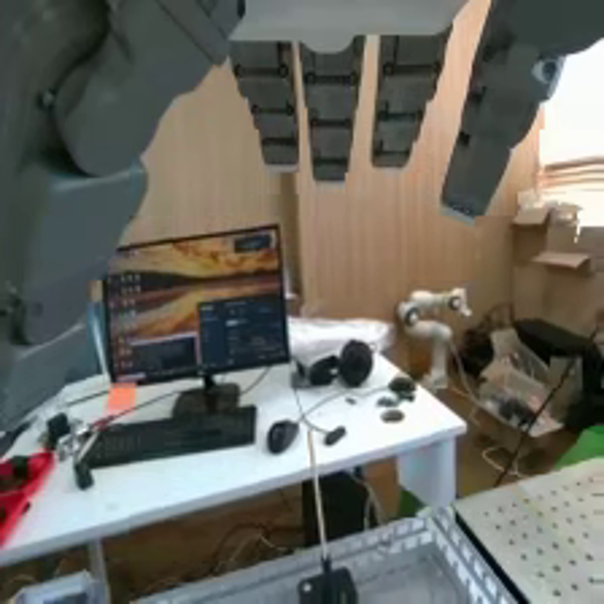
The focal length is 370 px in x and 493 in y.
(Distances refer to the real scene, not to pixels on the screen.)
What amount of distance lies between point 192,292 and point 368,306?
1937mm

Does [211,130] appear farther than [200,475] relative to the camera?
Yes

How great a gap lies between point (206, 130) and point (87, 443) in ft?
6.823

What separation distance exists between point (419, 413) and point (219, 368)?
0.583 m

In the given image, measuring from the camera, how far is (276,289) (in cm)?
113.2

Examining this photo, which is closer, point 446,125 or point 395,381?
point 395,381

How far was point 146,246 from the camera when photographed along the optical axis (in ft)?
3.623

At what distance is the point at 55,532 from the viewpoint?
2.368ft

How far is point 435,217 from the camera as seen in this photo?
2.971 meters

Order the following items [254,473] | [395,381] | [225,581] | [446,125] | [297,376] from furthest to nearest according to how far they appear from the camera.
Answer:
[446,125] > [297,376] > [395,381] > [254,473] > [225,581]

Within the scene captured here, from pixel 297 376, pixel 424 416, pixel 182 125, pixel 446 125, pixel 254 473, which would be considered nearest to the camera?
pixel 254 473

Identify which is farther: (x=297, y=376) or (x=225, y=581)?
(x=297, y=376)

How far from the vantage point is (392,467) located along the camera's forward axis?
2.119 m

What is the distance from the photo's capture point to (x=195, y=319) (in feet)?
3.658

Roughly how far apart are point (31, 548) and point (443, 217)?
9.675ft

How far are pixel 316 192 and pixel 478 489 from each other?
1.757 meters

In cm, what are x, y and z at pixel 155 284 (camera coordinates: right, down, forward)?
(-45.3, -3.7, 110.7)

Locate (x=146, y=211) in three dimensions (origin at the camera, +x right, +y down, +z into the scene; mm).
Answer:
(-1143, -483, 2647)

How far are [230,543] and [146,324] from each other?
1.009 metres

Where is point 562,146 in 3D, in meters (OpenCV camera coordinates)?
(2.105, -0.952, 3.006)

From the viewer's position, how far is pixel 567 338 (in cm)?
220.8

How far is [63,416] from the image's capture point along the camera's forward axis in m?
1.055

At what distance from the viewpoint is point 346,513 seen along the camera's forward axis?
3.893ft
